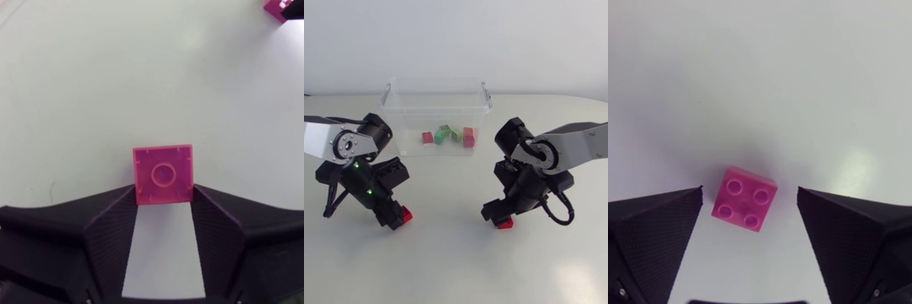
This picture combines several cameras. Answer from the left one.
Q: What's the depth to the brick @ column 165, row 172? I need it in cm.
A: 10.6 cm
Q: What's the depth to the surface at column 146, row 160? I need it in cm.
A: 10.6 cm
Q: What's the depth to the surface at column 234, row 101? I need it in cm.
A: 14.2 cm
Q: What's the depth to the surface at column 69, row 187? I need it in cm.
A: 13.4 cm
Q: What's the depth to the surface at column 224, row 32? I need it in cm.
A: 14.1 cm
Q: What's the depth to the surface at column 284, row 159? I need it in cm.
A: 14.5 cm
